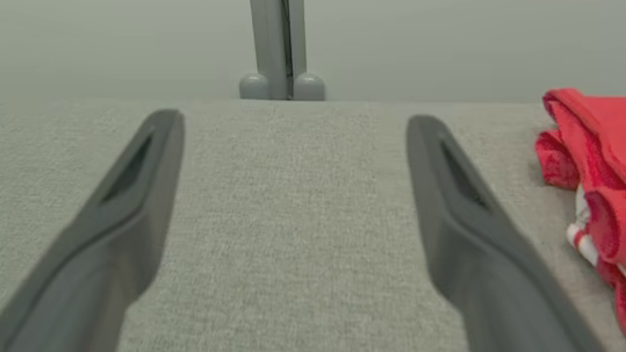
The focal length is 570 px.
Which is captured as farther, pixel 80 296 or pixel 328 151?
pixel 328 151

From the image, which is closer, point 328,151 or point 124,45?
point 328,151

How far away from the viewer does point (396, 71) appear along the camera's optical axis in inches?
26.89

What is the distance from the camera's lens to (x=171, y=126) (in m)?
0.099

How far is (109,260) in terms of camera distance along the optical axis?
3.03 inches

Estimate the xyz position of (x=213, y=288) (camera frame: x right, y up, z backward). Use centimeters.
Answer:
(-4.5, -5.0, -26.1)

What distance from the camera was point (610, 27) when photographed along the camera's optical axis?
2.017ft

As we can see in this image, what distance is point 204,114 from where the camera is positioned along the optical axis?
406 mm

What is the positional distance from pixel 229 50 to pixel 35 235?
44.0 cm

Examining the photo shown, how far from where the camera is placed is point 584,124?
30.3 cm

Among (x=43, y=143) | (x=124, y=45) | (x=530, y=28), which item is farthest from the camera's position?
(x=124, y=45)

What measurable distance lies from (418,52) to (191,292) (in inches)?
19.09

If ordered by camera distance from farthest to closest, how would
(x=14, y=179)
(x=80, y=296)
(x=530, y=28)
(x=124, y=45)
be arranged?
1. (x=124, y=45)
2. (x=530, y=28)
3. (x=14, y=179)
4. (x=80, y=296)

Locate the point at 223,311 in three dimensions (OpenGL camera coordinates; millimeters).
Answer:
(-39, -57, -251)

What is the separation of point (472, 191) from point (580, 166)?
21.7 centimetres

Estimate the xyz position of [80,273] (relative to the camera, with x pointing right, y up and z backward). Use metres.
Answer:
(-0.030, -0.012, -0.073)

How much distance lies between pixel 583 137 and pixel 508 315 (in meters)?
0.256

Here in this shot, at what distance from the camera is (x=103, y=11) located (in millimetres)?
677

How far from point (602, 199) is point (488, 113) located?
155mm

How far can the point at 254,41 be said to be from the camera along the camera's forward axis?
68.0 centimetres

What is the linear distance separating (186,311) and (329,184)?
4.29 inches

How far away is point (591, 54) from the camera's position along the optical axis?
636 mm

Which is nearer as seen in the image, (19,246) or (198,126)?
(19,246)
